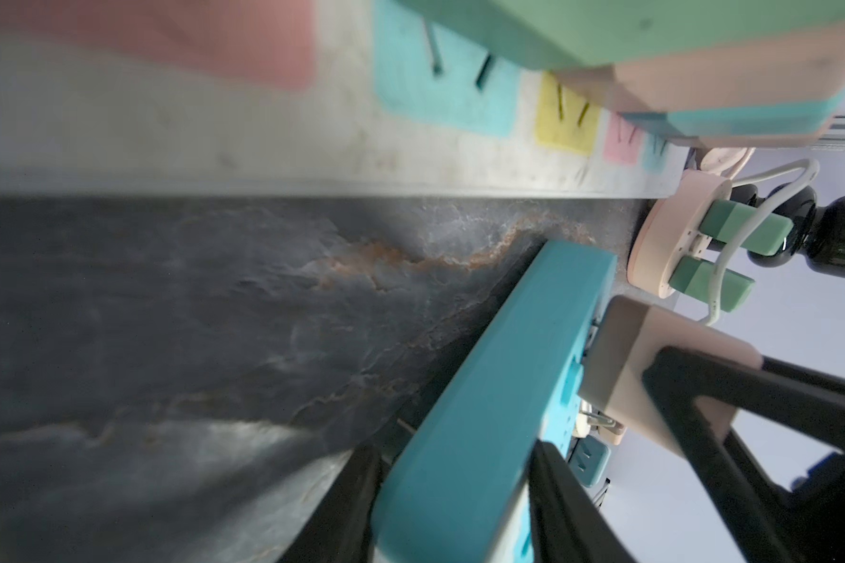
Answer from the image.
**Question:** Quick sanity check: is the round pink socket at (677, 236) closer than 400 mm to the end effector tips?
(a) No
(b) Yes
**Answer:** (b) Yes

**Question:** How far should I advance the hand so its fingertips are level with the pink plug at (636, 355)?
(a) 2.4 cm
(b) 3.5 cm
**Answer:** (a) 2.4 cm

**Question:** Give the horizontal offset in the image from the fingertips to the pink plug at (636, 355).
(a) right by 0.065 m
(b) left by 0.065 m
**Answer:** (a) right by 0.065 m

